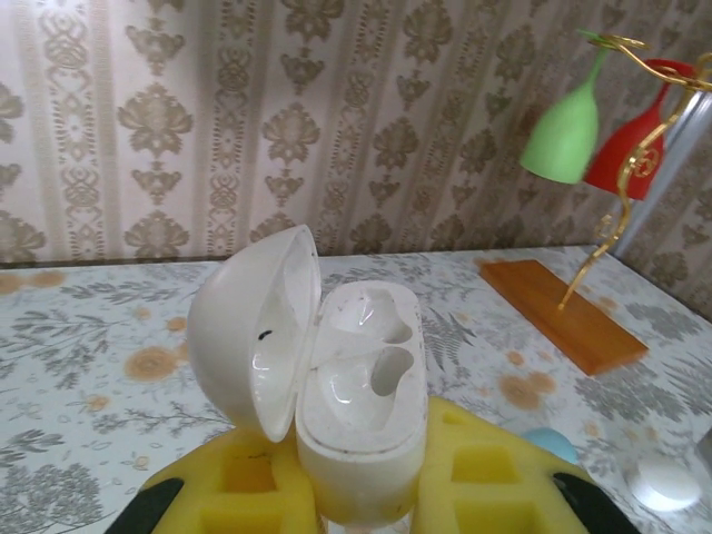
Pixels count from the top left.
Say which is nearer to the lens: pixel (134, 50) or pixel (152, 298). Reply in plain English. Pixel (134, 50) is closer.
What's the distance to pixel (418, 436) from the camera position? I need it in mm. Reply in plain English. About 61 mm from the camera.
If I'm looking through this camera, how far away is pixel (280, 105)? I need it in mm. Reply in plain English. 474 mm, roughly.
From where this photo was taken, how far away is pixel (584, 327)? I need it in mm. Reply in plain English. 574 mm or so.
What's the distance to pixel (407, 239) from the camera position? I need it in mm. Reply in plain English. Close to 671 mm.
How far does the camera sit from pixel (550, 322)? I need it in mm. Reply in plain English. Estimated at 566 mm.
How long would a straight line from pixel (584, 327) to pixel (407, 239) be? I need it in mm. Reply in plain English. 275 mm or so.
